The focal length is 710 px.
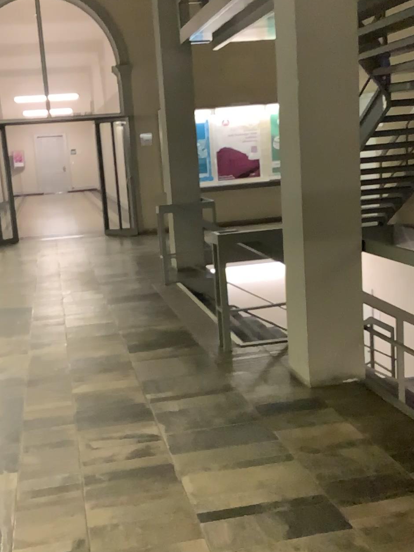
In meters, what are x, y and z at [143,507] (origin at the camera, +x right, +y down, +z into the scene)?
(-0.27, 0.99, 3.03)

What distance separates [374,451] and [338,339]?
3.45 feet

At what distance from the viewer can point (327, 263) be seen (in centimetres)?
436

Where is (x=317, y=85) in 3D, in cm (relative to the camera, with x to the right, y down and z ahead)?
(64, -111, 416)

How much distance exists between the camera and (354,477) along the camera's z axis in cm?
321

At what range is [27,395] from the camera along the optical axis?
449 cm

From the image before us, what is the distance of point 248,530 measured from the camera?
9.21 ft

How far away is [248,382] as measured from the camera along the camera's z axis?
4.47m

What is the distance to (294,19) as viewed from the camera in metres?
4.05

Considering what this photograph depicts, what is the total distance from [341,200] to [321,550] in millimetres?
2198

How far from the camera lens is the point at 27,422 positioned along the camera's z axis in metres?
4.06

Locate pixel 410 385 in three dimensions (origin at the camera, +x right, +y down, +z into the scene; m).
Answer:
(1.11, 0.60, 3.92)

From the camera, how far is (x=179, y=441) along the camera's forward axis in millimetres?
3694

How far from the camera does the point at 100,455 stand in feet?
11.7
